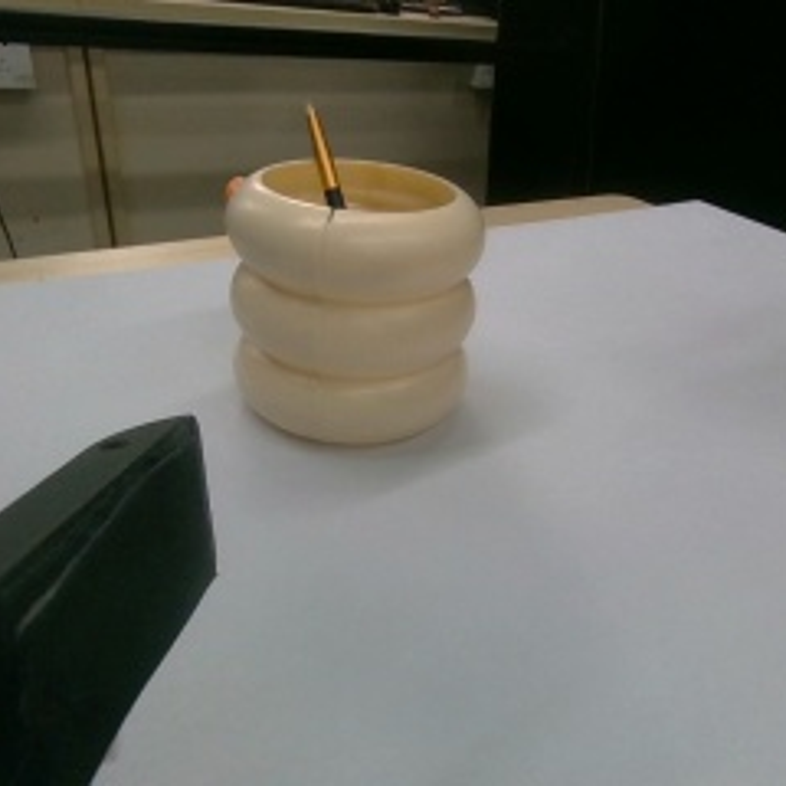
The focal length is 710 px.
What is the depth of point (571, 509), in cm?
28.1
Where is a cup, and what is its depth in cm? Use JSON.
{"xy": [352, 309], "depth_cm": 26.5}
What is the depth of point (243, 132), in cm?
151.7
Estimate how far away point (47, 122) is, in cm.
126.8
